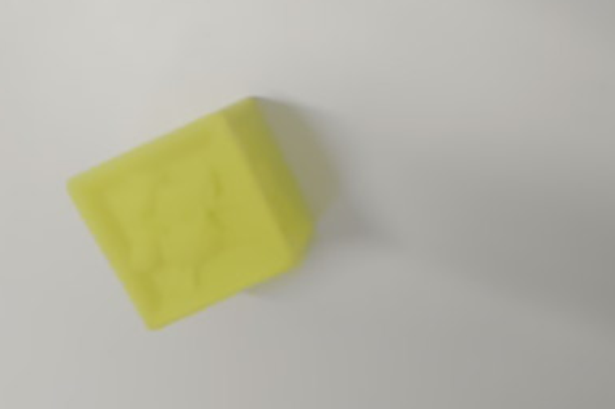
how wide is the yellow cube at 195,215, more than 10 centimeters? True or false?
False.
